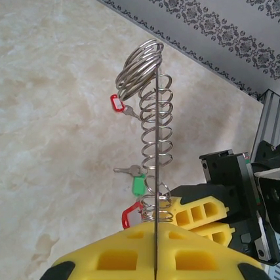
the spot at pixel (97, 248) depth estimate: 7.3 cm.
the worktop at (28, 113) depth estimate: 49.3 cm.
the green key at (139, 184) depth estimate: 47.9 cm.
the spot at pixel (113, 149) depth estimate: 50.5 cm.
the spot at pixel (84, 267) depth estimate: 6.3 cm.
the spot at pixel (191, 133) depth estimate: 58.4 cm.
point-to-point distance the worktop at (28, 113)–the spot at pixel (234, 239): 42.9 cm.
the green key at (139, 184) ↔ the spot at pixel (191, 133) distance: 18.7 cm.
